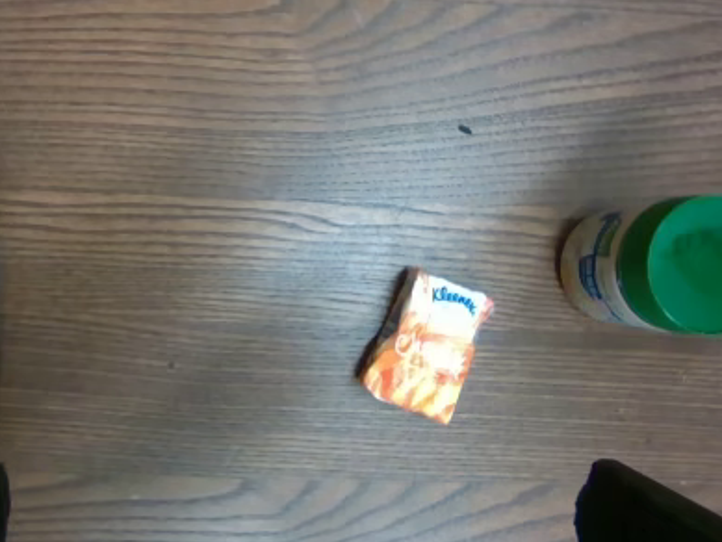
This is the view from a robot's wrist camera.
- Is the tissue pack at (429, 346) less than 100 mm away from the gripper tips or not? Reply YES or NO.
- NO
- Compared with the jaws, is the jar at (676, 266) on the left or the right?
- right
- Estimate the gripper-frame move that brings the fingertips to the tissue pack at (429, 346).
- right 76 mm, down 106 mm, forward 203 mm
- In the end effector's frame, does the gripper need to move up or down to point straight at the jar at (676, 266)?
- down
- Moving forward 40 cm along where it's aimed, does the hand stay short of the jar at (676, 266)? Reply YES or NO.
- NO
